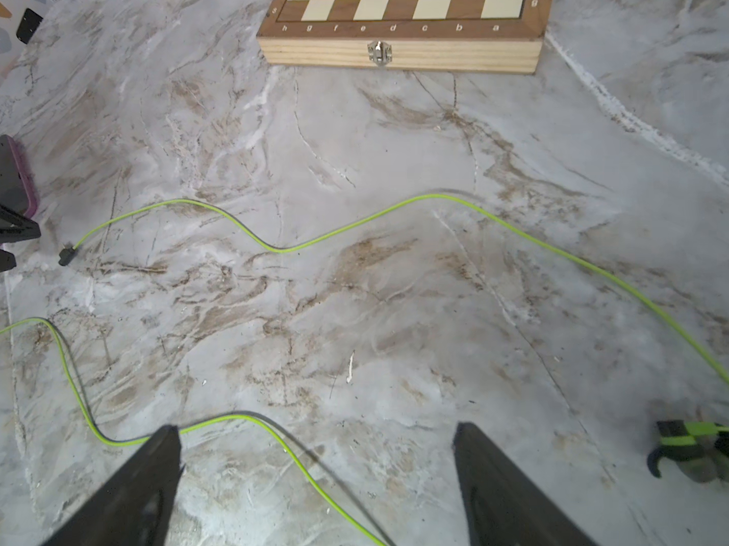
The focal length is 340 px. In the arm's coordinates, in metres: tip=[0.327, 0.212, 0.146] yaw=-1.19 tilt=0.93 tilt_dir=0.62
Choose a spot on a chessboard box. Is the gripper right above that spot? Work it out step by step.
Chessboard box: pixel (473, 44)
Spot straight below the gripper: (384, 429)
Gap right in the picture ≈ 0.088 m
Gap up in the picture ≈ 0.243 m
Picture right, in the arm's axes = (cos(yaw), sin(yaw)) = (cos(-1.19), sin(-1.19)) = (0.372, -0.928)
Picture up, in the arm's axes = (-sin(yaw), cos(yaw)) = (0.928, 0.372)
Move = gap right · picture right + gap up · picture up = 0.088 · (0.372, -0.928) + 0.243 · (0.928, 0.372) = (0.258, 0.009) m
Target = tip + move = (0.327, 0.212) + (0.258, 0.009) = (0.585, 0.221) m
Distance to move = √(0.258² + 0.009²) = 0.258 m
Lined up (within 0.02 m)? 0.258 ≥ 0.02, so no
